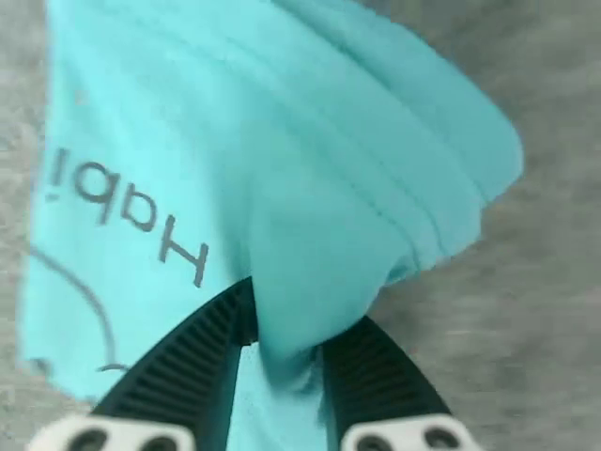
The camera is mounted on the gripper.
Of the two, point (x=408, y=338) and point (x=562, y=101), the farther is point (x=408, y=338).
The camera is separated from point (x=430, y=103) by 11.9cm.
From the viewpoint of this photo, point (x=549, y=16) is 12.0cm away.
The vector from point (x=562, y=101) to point (x=430, y=103) has a length of 4.5cm.
